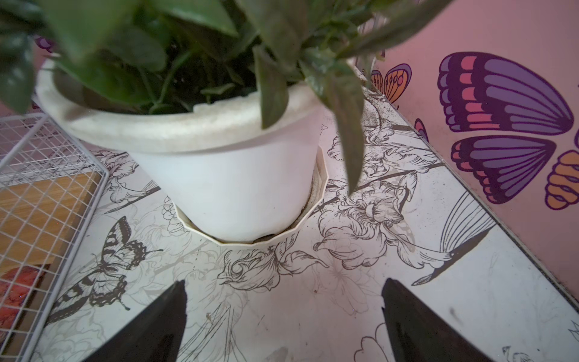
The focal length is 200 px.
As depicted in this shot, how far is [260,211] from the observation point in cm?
14.1

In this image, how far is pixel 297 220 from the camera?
7.52 inches

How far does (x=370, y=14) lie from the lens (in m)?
0.070

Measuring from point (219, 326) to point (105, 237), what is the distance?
14.3cm

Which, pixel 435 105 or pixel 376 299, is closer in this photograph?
pixel 376 299

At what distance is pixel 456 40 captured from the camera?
250 mm

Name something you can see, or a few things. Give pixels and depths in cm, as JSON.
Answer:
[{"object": "round white plant pot", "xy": [225, 175], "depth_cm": 10.1}]

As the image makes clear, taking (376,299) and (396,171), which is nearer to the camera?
(376,299)

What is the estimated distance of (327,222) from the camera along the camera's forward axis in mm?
198

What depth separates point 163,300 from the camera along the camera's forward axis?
0.265 feet

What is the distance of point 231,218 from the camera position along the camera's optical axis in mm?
140

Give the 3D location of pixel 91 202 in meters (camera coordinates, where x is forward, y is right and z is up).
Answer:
(0.217, -0.206, -0.025)

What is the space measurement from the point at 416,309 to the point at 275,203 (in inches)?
3.59

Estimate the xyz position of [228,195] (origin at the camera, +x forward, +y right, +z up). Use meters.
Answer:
(0.117, -0.032, -0.010)

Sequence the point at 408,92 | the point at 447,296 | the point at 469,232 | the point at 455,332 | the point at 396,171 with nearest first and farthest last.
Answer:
the point at 455,332 → the point at 447,296 → the point at 469,232 → the point at 396,171 → the point at 408,92

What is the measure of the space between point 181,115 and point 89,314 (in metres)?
0.191

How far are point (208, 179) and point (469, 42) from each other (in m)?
0.323

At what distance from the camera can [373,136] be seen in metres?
0.267
